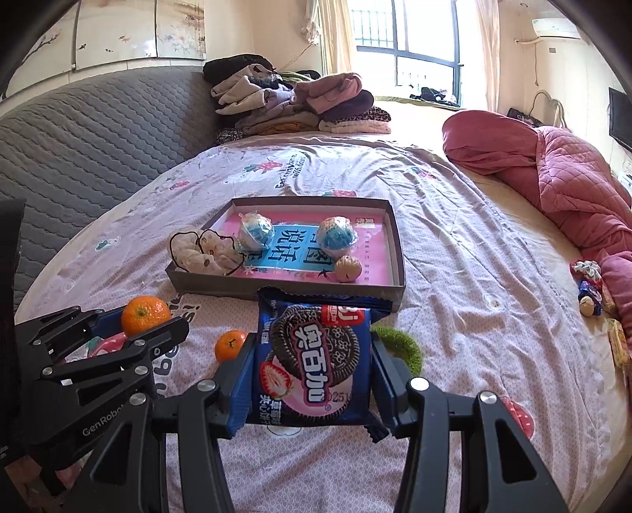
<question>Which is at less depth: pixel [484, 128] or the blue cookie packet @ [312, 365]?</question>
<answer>blue cookie packet @ [312, 365]</answer>
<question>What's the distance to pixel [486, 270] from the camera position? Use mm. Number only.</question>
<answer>286</answer>
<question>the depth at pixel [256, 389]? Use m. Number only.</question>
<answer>0.093</answer>
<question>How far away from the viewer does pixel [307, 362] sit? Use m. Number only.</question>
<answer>0.098</answer>
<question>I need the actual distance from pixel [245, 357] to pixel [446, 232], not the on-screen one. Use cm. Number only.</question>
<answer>37.2</answer>
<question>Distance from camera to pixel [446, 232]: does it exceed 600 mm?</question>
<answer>no</answer>
